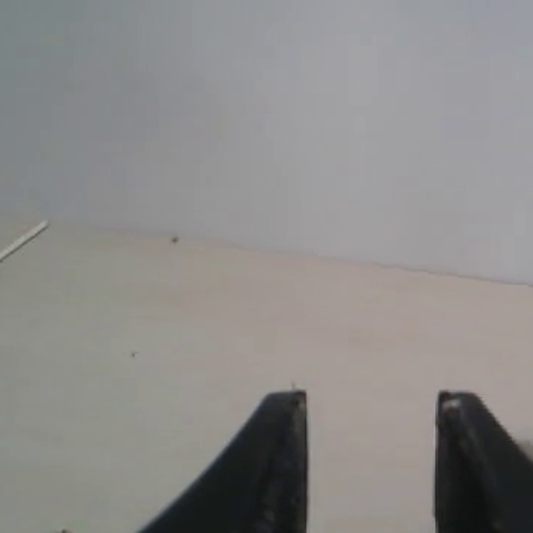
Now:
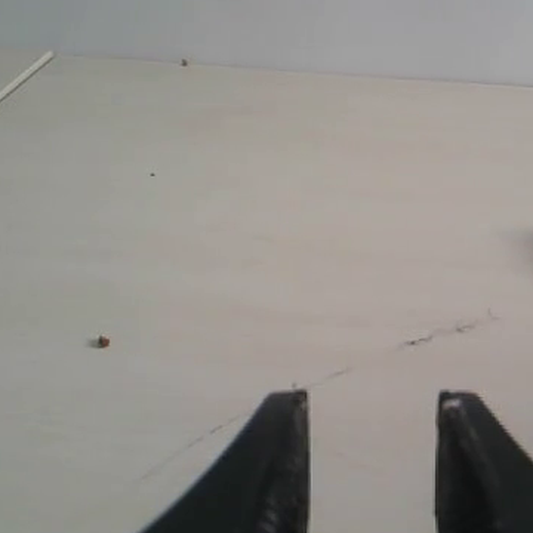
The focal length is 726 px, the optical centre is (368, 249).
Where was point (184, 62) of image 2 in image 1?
[175, 239]
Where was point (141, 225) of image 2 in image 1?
[114, 408]
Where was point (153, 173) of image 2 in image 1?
[132, 352]
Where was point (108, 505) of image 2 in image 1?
out of view
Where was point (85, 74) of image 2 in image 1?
[76, 244]
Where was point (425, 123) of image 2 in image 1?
[403, 314]
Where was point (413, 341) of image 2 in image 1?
out of view
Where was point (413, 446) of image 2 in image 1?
out of view
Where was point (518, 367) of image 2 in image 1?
out of view
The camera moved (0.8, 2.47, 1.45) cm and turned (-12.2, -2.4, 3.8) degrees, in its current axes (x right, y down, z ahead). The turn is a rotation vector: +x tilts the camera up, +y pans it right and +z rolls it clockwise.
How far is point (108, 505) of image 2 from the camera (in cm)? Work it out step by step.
In image 1: out of view, so can't triangulate
Depth by eye: about 30.1 cm
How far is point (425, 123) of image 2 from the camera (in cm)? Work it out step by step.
In image 1: (403, 314)
Lens distortion: small
Corrected for the turn = (403, 314) rotated by (12.2, 2.4, -3.8) degrees = (433, 155)
Parallax in y = 155 - 123 = 32 px
Pixels from centre = 155 - 249 = -94 px
Depth = (focal length * move down - pixels from centre * move ahead) / parallax = (726 * 2.47 - (-94) * 1.45) / 32 = (1793.22 - (-136.3)) / 32 = 1929.52 / 32 = 60.3 cm
